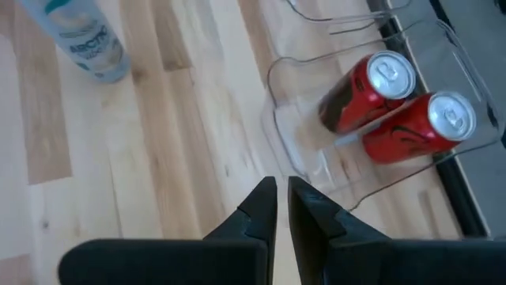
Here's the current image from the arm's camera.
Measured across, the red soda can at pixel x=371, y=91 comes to 6.0 centimetres.
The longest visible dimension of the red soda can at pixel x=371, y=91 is 12.8 centimetres.
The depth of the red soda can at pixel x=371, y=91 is 26.1 centimetres.
